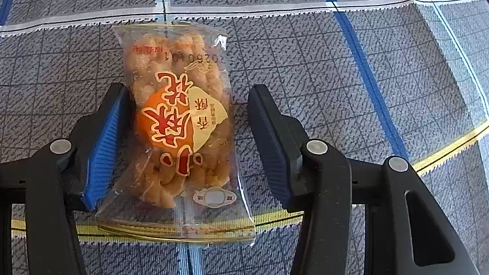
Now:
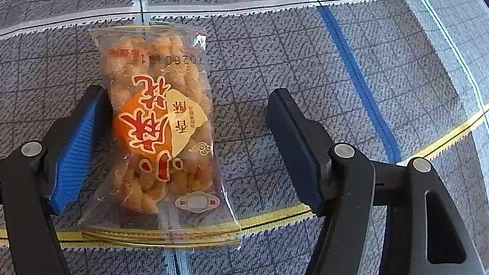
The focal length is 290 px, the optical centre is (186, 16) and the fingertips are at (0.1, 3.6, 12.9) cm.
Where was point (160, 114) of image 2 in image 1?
[182, 110]
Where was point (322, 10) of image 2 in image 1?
[339, 15]
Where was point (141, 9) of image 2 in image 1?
[164, 9]
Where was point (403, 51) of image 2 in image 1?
[415, 59]
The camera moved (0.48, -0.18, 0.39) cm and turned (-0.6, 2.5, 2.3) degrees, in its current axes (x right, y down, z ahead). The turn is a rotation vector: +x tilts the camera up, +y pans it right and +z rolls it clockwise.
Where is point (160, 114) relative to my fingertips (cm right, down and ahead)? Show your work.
Match in image 1: (182, 110)
Lens distortion: too large to triangulate
Depth by eye: about 9.9 cm
Right of the camera: about -1.0 cm
Down from the camera: about 3.5 cm
From the fingertips = (right, down, depth) - fingertips = (-1.0, 3.5, 9.9) - (0.1, 3.6, 12.9) = (-1.1, -0.1, -3.0) cm
Between the fingers? maybe
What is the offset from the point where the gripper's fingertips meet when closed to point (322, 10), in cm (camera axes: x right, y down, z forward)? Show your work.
Match in image 1: (339, 15)
Lens distortion: too large to triangulate
Depth by eye: about 15.6 cm
Right of the camera: about 7.9 cm
Down from the camera: about -0.4 cm
From the fingertips = (right, down, depth) - fingertips = (7.9, -0.4, 15.6) - (0.1, 3.6, 12.9) = (7.8, -4.0, 2.7) cm
Between the fingers? no
